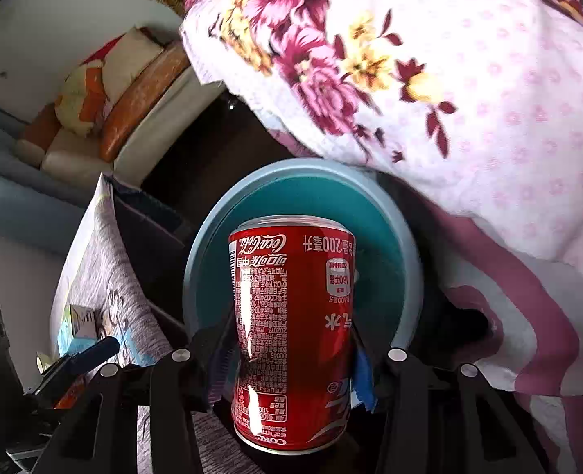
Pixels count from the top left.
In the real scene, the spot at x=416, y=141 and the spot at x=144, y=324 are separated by 0.267 meters, point to point.
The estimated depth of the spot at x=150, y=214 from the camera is 0.531 meters.
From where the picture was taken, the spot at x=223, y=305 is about 0.289 meters away.
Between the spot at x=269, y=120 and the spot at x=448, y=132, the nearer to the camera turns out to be the spot at x=448, y=132.
